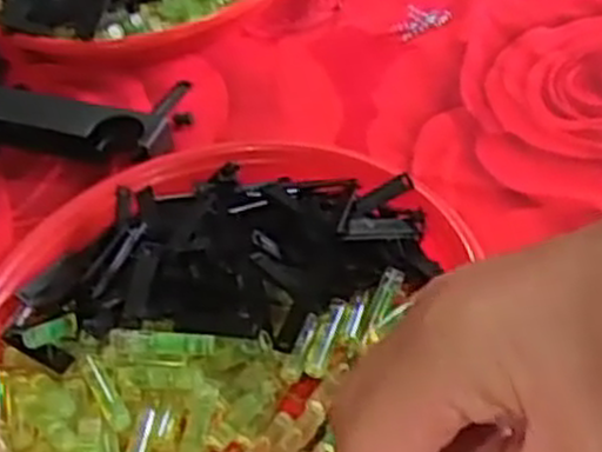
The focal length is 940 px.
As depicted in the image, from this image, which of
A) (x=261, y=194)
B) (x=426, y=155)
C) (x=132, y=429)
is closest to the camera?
(x=132, y=429)

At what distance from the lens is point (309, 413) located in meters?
0.426

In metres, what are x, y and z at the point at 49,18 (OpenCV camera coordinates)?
(-0.165, -0.137, 0.633)

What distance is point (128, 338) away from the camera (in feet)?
1.448

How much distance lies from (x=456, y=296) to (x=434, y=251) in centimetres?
23.6

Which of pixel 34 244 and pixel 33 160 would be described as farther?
pixel 33 160

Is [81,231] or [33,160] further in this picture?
[33,160]

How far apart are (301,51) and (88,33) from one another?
5.49 inches

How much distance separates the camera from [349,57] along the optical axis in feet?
2.047

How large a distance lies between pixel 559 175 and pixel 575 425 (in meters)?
0.315

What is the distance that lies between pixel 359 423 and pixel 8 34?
0.476 m

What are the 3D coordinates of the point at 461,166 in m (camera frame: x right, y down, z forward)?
(0.091, -0.034, 0.529)

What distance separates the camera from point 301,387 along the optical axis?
0.442 m

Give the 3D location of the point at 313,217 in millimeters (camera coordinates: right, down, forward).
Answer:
(7, -5, 487)

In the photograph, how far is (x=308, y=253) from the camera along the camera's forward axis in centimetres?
46.7

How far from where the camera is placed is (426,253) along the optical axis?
47.5 cm

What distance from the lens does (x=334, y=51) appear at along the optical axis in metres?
0.630

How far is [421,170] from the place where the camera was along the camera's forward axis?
20.86 inches

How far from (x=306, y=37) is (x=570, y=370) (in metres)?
0.461

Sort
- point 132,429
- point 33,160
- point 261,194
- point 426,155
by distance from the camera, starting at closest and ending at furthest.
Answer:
point 132,429 < point 261,194 < point 426,155 < point 33,160

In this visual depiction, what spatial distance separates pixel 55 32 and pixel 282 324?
0.298 metres

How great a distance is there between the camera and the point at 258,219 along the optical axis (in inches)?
18.91

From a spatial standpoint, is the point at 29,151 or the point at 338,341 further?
the point at 29,151
